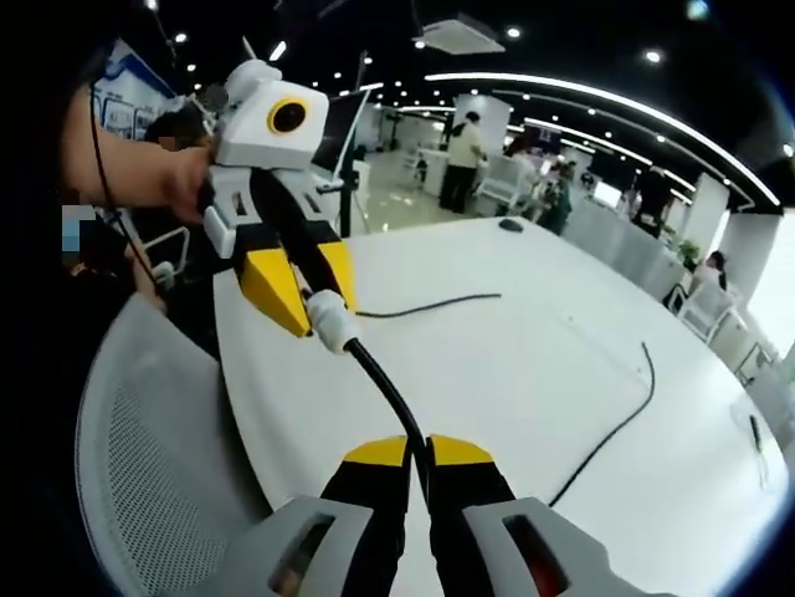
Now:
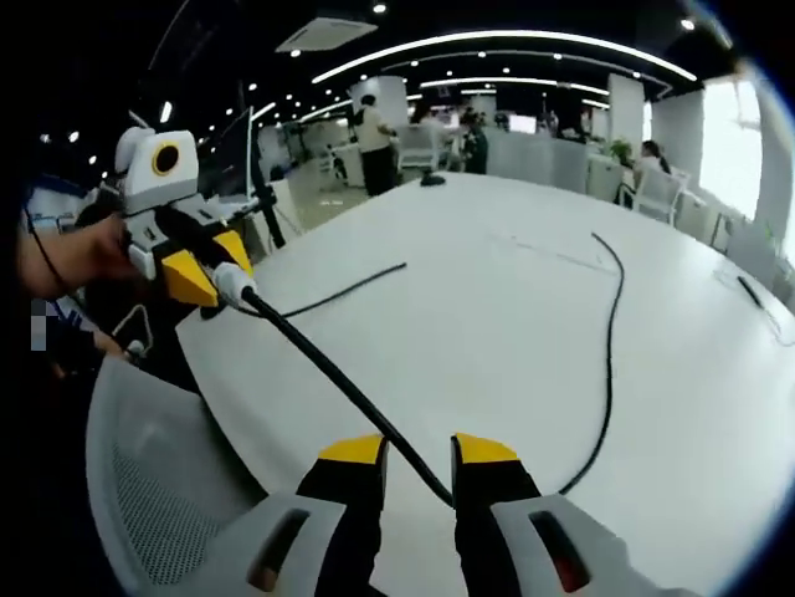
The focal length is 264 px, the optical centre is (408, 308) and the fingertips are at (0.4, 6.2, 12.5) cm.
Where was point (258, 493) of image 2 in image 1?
[255, 488]
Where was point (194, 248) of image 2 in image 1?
[291, 249]
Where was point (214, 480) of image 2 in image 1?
[210, 458]
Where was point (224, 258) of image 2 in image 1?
[328, 282]
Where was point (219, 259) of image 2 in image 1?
[322, 283]
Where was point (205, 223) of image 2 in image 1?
[311, 217]
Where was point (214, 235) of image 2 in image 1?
[320, 242]
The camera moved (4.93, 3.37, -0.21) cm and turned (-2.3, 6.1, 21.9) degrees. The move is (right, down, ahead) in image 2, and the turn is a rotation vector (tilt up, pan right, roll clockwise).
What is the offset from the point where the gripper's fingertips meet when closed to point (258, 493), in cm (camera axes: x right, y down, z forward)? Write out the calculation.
In image 1: (255, 488)
Lens distortion: too large to triangulate
Depth by eye ≈ 19.4 cm
Right of the camera ≈ -15.8 cm
Down from the camera ≈ 19.5 cm
Offset = (right, down, depth) − fingertips = (-15.8, 19.5, 19.4) − (0.4, 6.2, 12.5) = (-16.2, 13.3, 6.9) cm
Between the fingers? no
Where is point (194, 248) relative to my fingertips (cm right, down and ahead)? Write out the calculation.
In image 1: (291, 249)
Lens distortion: too large to triangulate
Depth by eye ≈ 14.8 cm
Right of the camera ≈ -16.4 cm
Down from the camera ≈ -4.7 cm
Offset = (right, down, depth) − fingertips = (-16.4, -4.7, 14.8) − (0.4, 6.2, 12.5) = (-16.8, -10.9, 2.3) cm
Between the fingers? no
